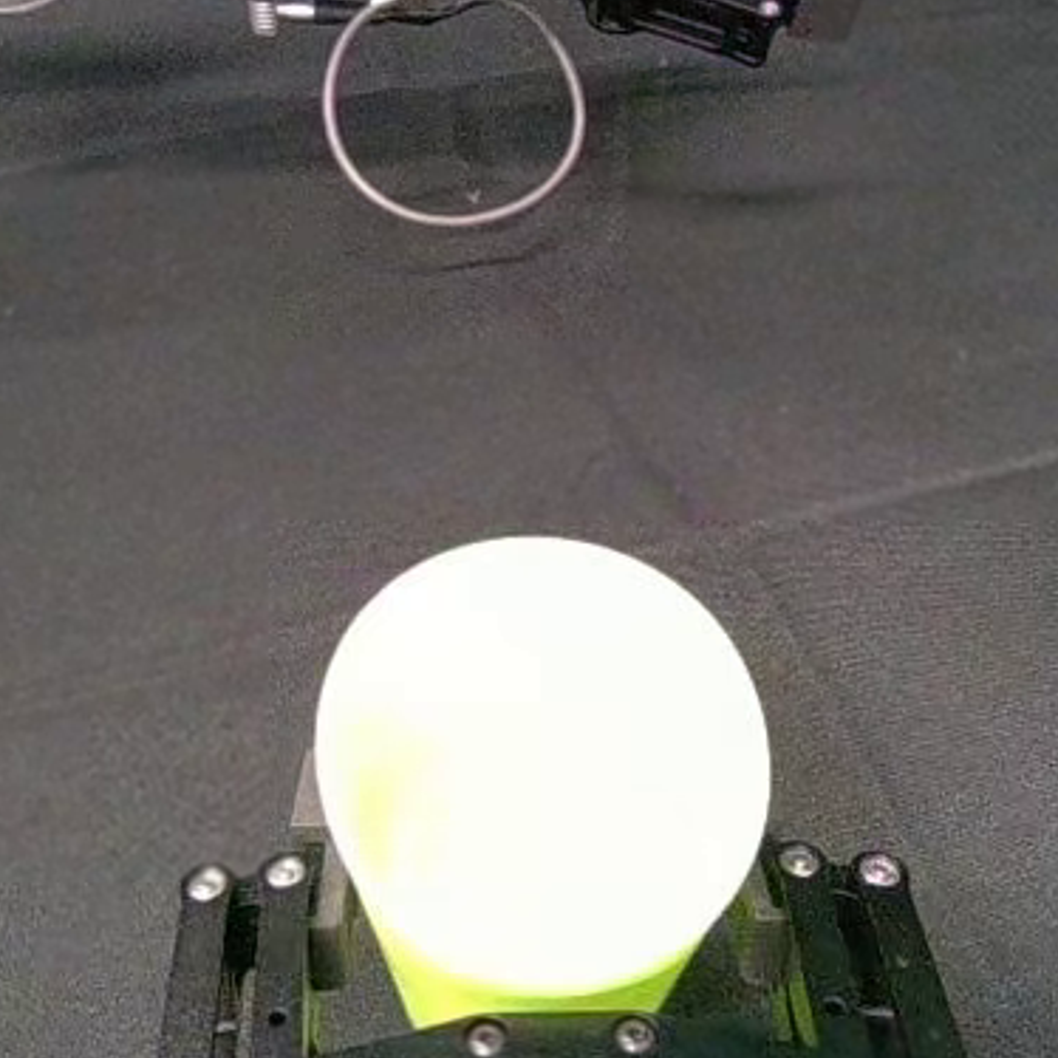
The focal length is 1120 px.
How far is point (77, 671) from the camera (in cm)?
25.9
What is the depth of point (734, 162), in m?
0.419
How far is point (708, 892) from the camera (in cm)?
14.3
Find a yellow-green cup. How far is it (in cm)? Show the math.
Location: (572, 688)
Opposite edges: (322, 793), (767, 759)
Apparent size = √((767 − 322)² + (793 − 759)²) = 446 px
True size ≈ 6.2 cm
Distance from the camera = focal length × true size ÷ apparent size = 1120 × 6.2 ÷ 446 = 15.6 cm
